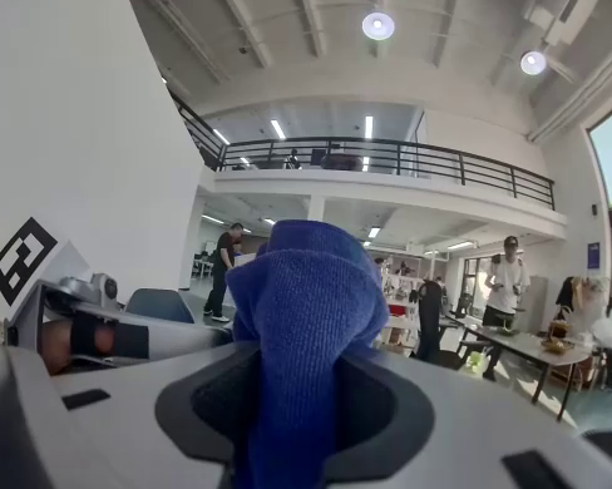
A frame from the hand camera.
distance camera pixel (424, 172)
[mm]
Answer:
I'd say 3105 mm.
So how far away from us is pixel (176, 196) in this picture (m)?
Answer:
1.492 m.
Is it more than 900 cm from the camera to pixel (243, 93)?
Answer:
Nope.
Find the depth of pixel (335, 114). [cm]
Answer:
503.9 cm.
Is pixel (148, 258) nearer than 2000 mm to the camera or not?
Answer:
Yep.
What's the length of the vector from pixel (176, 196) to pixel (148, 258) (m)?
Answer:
Best guess: 0.617 m.
